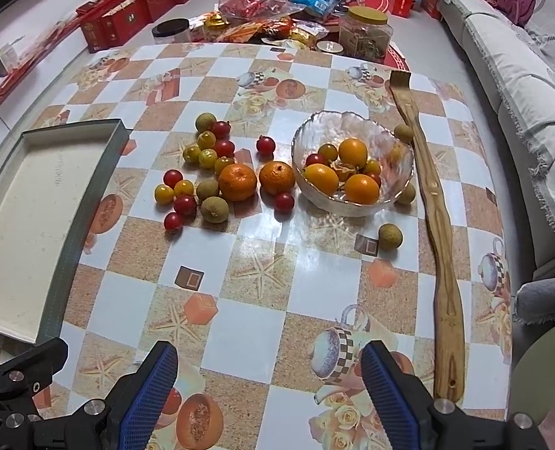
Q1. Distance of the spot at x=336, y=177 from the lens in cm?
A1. 30.3 cm

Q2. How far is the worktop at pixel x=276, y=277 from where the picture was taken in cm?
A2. 28.3 cm

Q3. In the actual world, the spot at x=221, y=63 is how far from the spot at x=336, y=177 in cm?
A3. 32.3 cm

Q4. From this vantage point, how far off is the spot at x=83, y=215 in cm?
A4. 29.1 cm

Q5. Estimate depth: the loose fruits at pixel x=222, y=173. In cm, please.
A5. 30.6 cm

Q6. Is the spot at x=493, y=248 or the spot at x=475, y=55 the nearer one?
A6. the spot at x=493, y=248

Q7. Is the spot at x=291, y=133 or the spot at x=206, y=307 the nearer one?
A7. the spot at x=206, y=307

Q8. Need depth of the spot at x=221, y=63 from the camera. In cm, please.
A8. 46.4 cm

